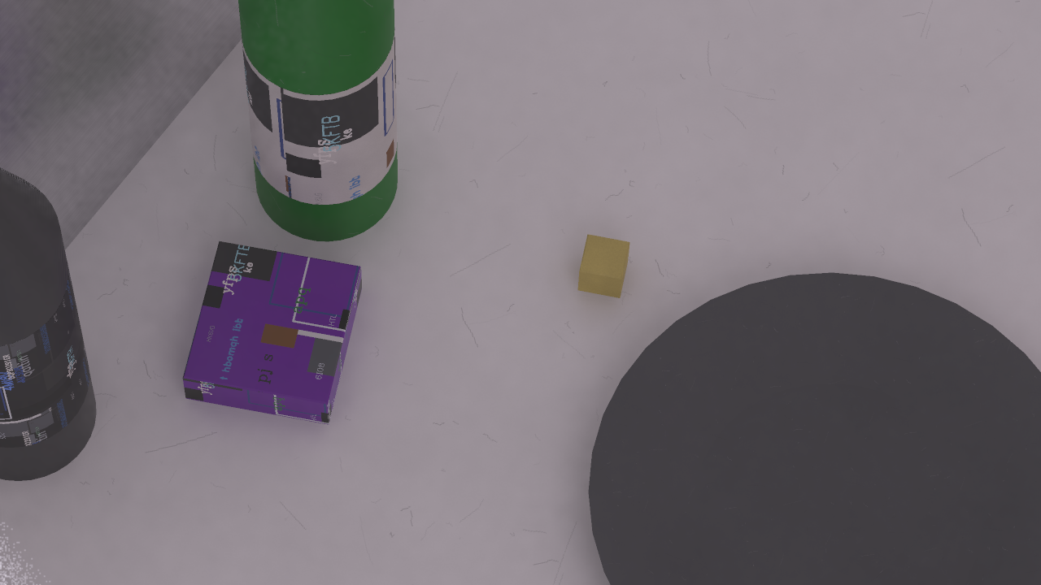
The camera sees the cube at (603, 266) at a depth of 1.77 m.
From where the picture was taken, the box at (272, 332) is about 1.75 m away.
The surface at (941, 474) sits 1.74 m from the camera.
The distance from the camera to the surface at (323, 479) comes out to 1.74 m.
